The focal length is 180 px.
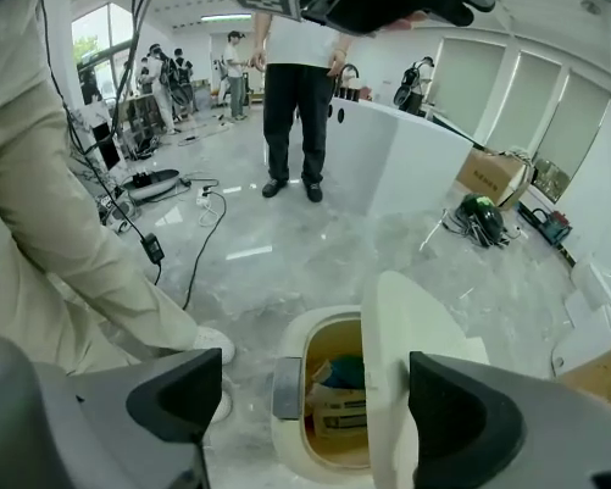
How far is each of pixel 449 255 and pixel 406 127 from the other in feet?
2.362

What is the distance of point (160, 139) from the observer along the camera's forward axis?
7.667ft

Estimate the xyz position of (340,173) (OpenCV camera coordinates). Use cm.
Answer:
(24.9, -50.8, 128.4)

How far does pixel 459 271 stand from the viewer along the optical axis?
32.41 inches

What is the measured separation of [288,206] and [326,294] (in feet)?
1.939

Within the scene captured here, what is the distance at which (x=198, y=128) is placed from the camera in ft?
8.716

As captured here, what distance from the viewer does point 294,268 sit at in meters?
0.762

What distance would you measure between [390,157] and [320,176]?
1.459ft

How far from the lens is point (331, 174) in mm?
1418

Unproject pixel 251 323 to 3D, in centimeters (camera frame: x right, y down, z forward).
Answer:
(-18.6, 26.9, 58.7)

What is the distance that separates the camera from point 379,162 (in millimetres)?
886

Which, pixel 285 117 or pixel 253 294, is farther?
pixel 285 117

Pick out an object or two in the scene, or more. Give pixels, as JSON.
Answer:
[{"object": "trash bin", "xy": [292, 446]}]

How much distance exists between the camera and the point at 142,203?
106.3 centimetres

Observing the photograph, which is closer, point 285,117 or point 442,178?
point 285,117

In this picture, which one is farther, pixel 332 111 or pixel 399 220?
pixel 332 111

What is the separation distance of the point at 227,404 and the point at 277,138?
118.2 cm

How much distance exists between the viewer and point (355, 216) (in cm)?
105.7
